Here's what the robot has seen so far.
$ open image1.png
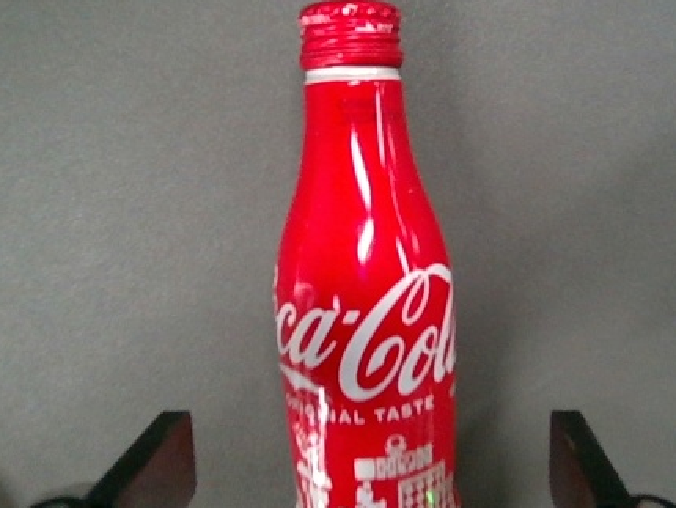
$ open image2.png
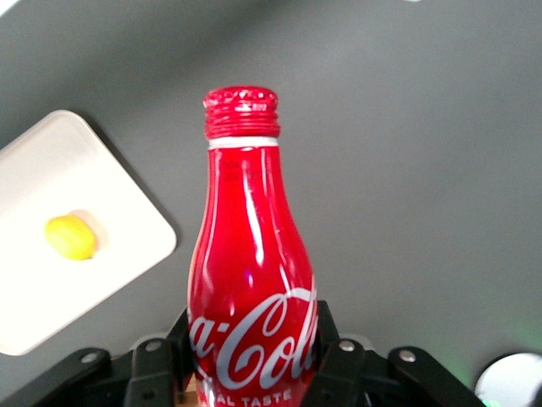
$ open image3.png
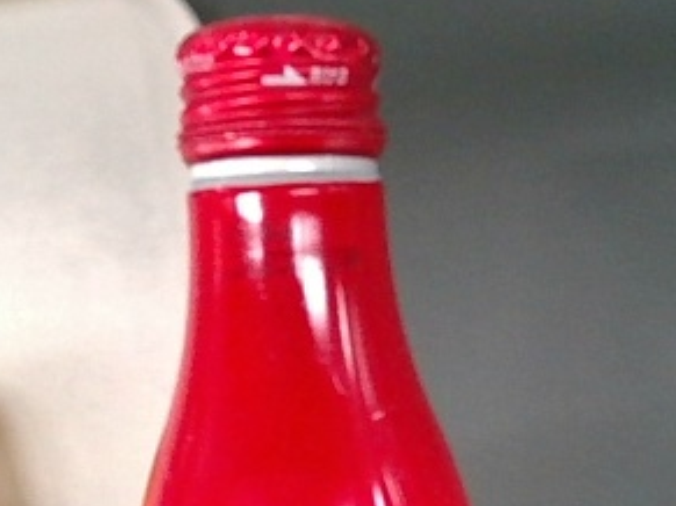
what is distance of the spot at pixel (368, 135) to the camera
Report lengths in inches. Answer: 4.6 in
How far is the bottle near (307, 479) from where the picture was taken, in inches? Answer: 4.1 in
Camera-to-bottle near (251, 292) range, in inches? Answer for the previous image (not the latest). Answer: 4.1 in
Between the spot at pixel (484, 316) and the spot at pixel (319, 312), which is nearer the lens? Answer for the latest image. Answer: the spot at pixel (319, 312)
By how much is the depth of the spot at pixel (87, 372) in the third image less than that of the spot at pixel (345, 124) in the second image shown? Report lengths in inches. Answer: 7.6 in
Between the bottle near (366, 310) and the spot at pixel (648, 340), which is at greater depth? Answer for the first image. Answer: the spot at pixel (648, 340)
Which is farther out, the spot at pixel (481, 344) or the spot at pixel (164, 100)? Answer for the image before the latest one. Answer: the spot at pixel (481, 344)
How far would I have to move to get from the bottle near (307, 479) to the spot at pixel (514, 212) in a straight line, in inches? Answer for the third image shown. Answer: 8.5 in
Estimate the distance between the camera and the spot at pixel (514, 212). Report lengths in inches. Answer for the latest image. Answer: 12.0 in
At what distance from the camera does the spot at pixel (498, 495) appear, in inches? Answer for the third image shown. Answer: 12.2 in
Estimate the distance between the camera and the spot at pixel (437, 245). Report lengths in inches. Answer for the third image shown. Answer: 12.1 in
